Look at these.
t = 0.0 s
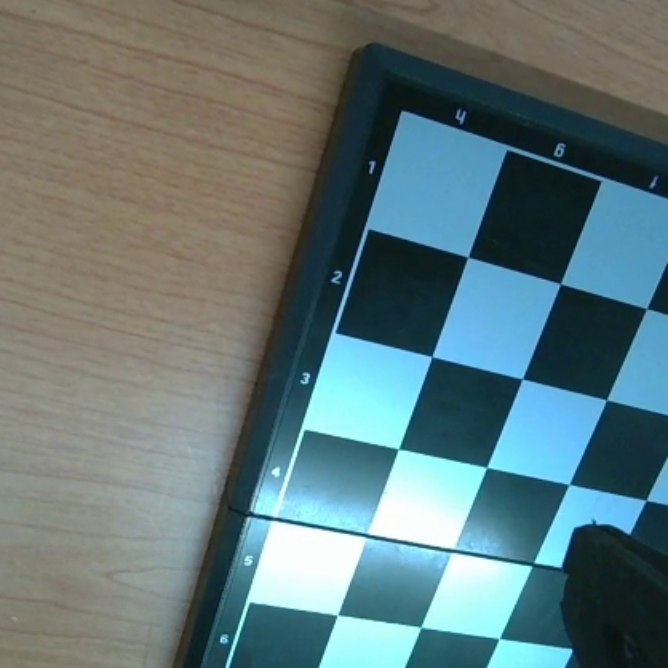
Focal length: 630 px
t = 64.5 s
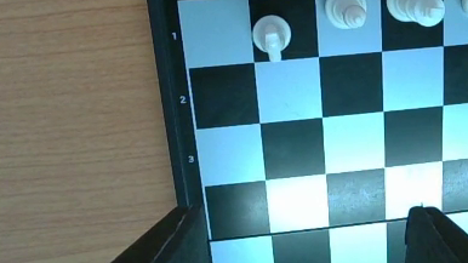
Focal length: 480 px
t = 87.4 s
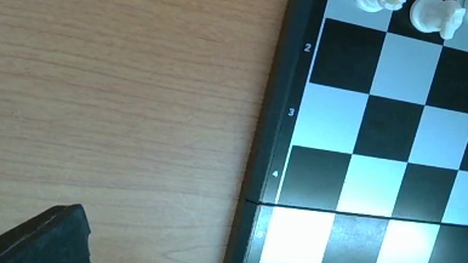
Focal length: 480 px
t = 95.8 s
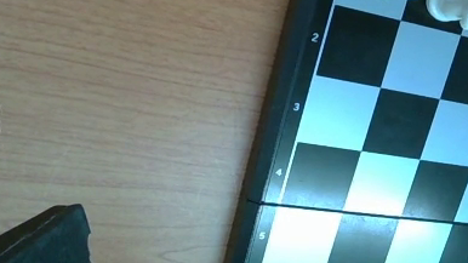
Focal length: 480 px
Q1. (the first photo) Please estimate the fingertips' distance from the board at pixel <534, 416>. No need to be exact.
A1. Roughly 13 cm

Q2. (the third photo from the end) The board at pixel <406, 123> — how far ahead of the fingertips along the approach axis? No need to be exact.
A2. Roughly 14 cm

